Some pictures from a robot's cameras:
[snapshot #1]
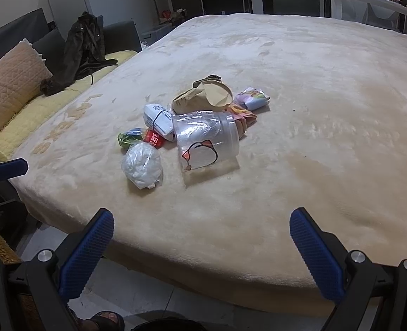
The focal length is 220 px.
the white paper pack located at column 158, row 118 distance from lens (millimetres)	320
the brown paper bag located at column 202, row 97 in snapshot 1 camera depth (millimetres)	262
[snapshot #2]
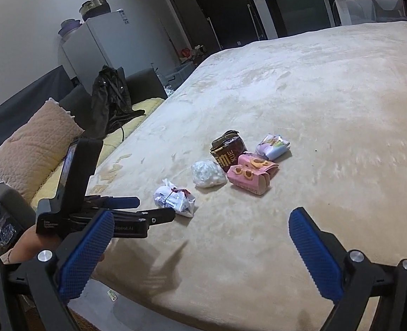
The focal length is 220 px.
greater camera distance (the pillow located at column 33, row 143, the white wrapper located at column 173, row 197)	pillow
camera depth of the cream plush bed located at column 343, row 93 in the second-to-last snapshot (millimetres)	360
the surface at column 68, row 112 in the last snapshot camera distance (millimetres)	1292
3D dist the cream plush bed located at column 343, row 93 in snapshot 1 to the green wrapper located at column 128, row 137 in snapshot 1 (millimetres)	419
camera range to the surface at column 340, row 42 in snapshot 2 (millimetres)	692
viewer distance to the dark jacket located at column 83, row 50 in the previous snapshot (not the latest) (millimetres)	1084
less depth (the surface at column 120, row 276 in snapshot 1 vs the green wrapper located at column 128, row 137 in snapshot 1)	green wrapper located at column 128, row 137 in snapshot 1
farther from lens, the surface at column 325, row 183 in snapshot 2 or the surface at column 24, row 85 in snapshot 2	surface at column 24, row 85 in snapshot 2
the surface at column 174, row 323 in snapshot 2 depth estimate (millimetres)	614
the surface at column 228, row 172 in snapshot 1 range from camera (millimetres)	269
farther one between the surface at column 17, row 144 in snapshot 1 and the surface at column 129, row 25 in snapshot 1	surface at column 129, row 25 in snapshot 1
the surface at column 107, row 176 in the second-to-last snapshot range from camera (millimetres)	292
